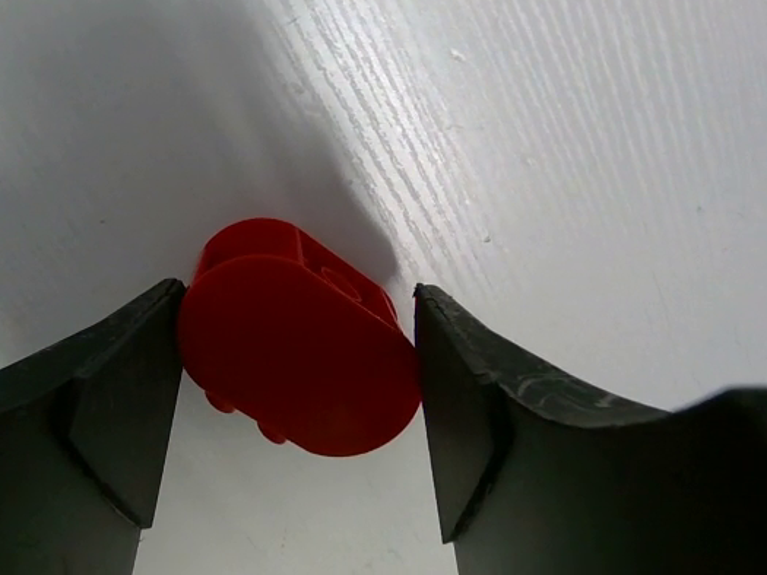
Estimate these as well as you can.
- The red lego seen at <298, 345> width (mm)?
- 61 mm
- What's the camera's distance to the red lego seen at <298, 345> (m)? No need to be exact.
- 0.13 m
